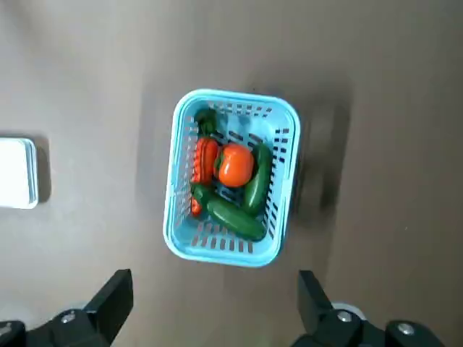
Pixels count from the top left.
Give the fingertip-relative position of the shopping basket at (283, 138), gripper frame. Reply in plain English.
I'd say 97 millimeters right, 79 millimeters up and 350 millimeters forward.

How far are the fingers' ends from the tomato? Reply in plain English.
That's about 368 millimeters.

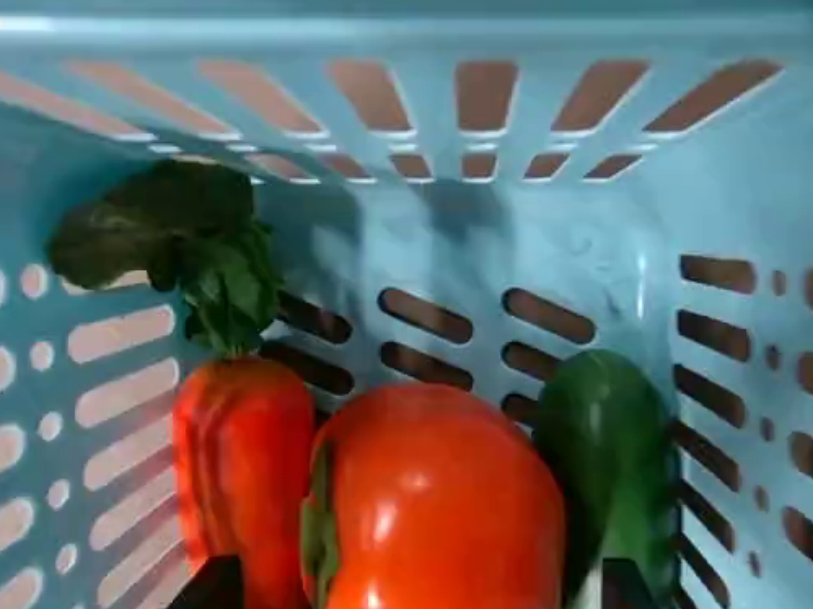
Give the fingertip-relative position of the carrot at (243, 499), gripper frame. Reply in plain English.
I'd say 54 millimeters left, 8 millimeters up and 24 millimeters forward.

How far are the fingers' ends from the tomato at (439, 547)? Reply in plain English.
That's about 11 millimeters.

